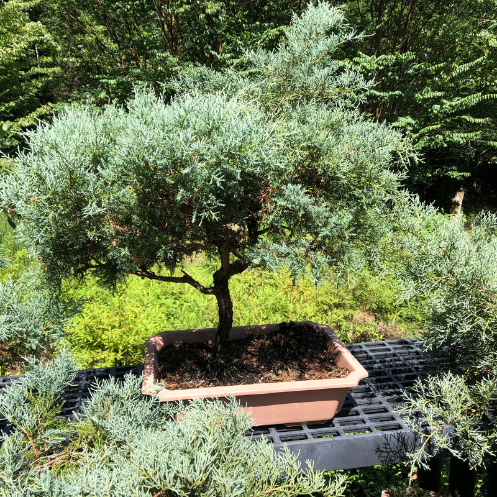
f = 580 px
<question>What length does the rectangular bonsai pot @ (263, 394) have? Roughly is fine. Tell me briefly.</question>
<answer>I'd put the rectangular bonsai pot @ (263, 394) at 363 mm.</answer>
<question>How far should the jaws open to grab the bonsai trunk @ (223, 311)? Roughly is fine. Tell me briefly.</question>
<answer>Maybe 28 mm.</answer>
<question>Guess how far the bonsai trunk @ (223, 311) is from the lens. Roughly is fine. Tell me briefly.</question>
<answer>That's 1143 mm.</answer>
